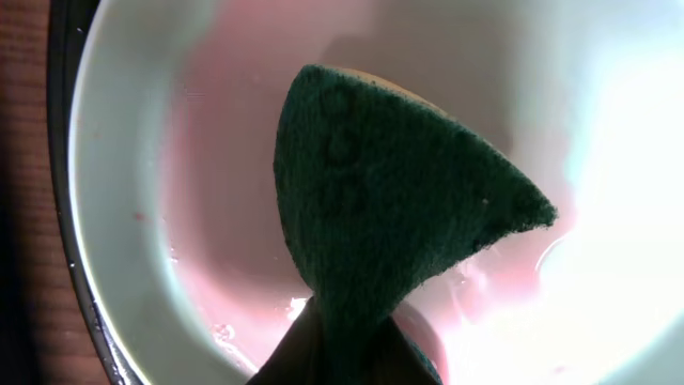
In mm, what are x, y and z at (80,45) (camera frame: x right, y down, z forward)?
(-67, -38, 88)

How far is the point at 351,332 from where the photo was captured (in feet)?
0.24

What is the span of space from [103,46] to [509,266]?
0.394 feet

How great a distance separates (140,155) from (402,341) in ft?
0.26

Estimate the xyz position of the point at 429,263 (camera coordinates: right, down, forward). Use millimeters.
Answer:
(17, 15, 72)

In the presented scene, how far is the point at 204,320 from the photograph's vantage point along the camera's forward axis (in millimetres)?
101

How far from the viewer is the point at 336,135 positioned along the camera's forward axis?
0.07m

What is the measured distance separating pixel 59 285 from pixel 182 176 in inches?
2.28

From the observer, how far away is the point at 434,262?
0.237ft

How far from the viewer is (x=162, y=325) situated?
0.326 feet

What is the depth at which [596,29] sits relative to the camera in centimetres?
8.5

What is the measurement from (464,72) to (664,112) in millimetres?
55

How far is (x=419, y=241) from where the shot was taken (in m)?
0.07

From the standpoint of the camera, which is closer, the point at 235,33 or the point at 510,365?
the point at 235,33

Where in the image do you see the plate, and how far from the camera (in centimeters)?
(193, 160), 9.1 centimeters

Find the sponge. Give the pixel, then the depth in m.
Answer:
(395, 215), 0.067 m

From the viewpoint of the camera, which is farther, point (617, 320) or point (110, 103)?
point (617, 320)

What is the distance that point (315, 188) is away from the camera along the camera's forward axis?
68 millimetres
